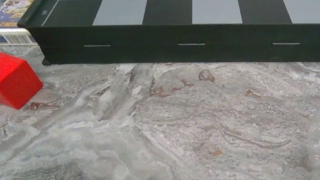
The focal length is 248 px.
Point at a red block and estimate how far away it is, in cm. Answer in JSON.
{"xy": [12, 78], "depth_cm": 18.4}
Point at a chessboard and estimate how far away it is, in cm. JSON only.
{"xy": [204, 40], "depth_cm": 20.4}
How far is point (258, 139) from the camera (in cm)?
17.9
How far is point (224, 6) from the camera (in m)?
0.209
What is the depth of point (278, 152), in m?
0.172
